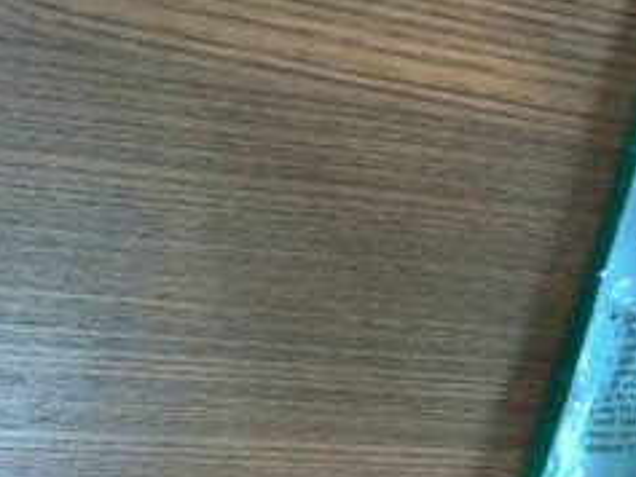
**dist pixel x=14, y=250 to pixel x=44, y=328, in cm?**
About 1.9 centimetres apart.

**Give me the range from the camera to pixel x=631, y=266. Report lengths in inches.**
7.3 inches from the camera.

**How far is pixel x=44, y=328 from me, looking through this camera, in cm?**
20.2 centimetres, roughly.

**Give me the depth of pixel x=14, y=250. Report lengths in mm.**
Roughly 195 millimetres.

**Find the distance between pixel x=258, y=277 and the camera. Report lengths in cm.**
Its depth is about 19.9 centimetres.

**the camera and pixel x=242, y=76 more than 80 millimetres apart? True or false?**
True.

